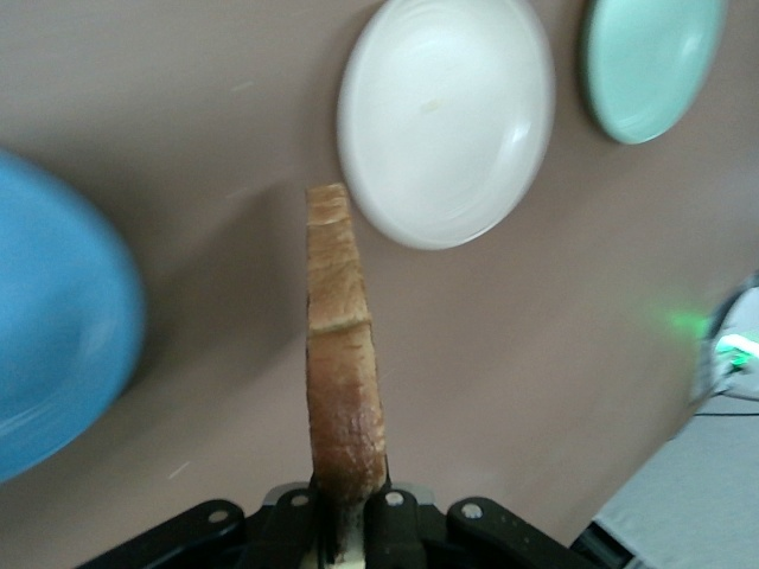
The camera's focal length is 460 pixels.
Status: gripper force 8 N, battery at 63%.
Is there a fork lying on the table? No, there is no fork on the table.
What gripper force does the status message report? The status message reports a gripper force of 8 N.
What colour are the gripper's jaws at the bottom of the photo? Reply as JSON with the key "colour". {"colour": "black"}
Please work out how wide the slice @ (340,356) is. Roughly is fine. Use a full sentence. Width-wise, the slice @ (340,356) comes in at 18 mm.
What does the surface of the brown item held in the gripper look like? Browned and crusty, with creases across it
